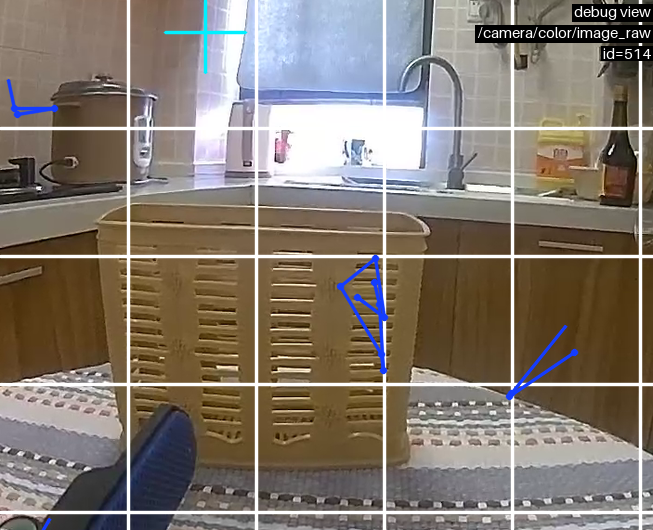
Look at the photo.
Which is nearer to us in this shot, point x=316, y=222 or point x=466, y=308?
point x=316, y=222
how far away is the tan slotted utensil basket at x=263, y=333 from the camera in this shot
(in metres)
0.32 meters
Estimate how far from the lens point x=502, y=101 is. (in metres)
1.69 meters
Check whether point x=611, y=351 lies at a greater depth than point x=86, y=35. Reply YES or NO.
NO
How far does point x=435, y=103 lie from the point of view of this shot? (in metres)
1.76 meters
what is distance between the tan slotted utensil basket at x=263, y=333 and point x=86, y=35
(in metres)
1.56 meters
